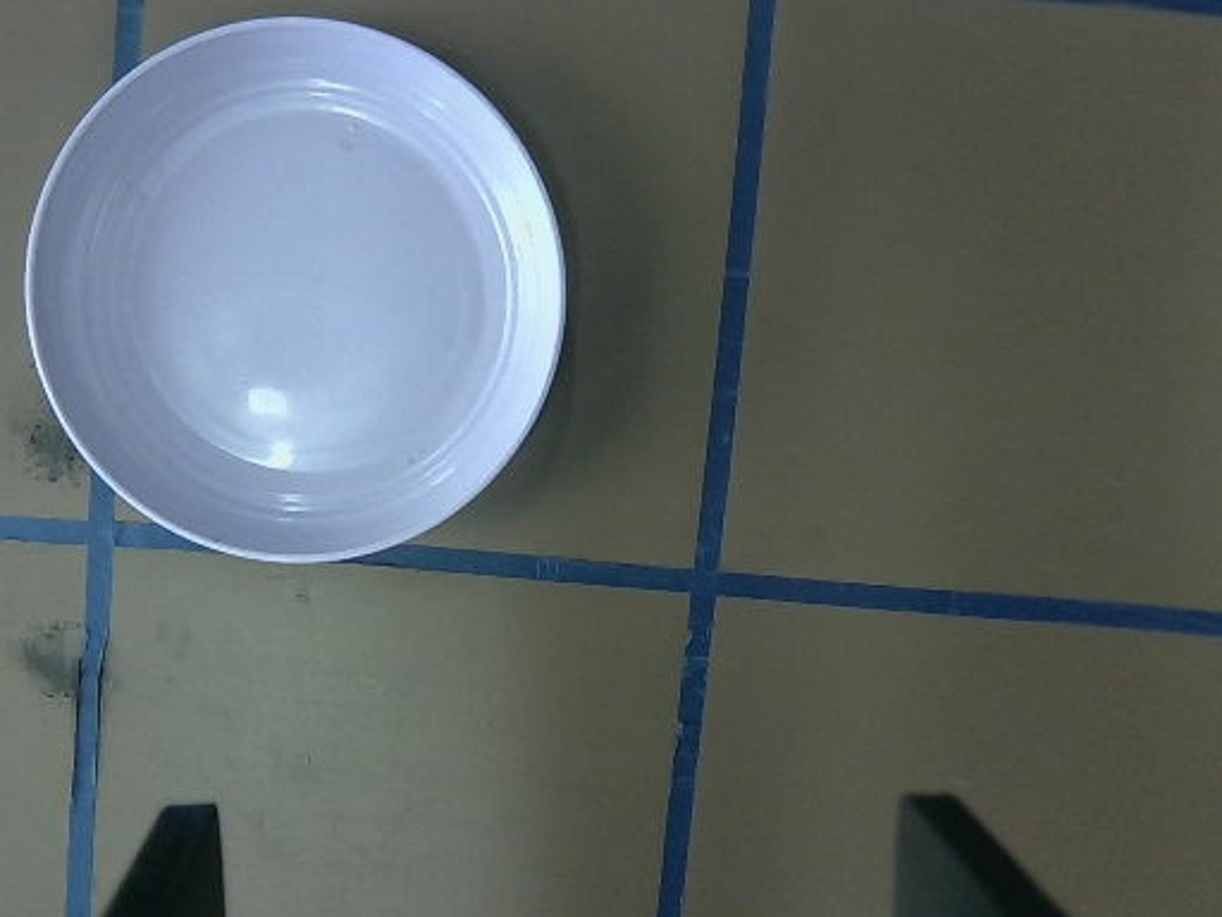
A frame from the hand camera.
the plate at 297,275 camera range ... 42.7cm
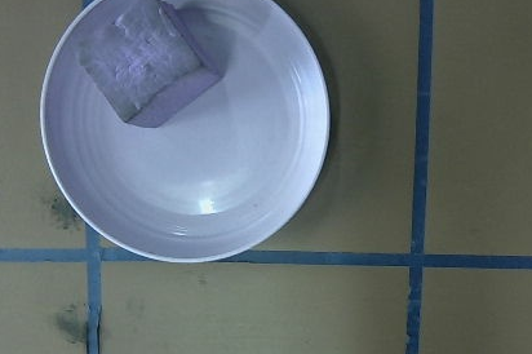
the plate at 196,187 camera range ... 43.6cm
